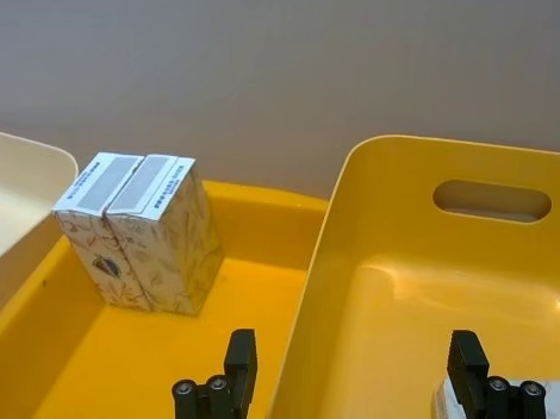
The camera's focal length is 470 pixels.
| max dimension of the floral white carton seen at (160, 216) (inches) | 4.3 |
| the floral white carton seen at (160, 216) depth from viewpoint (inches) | 10.7 |
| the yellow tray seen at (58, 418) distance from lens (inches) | 11.6 |
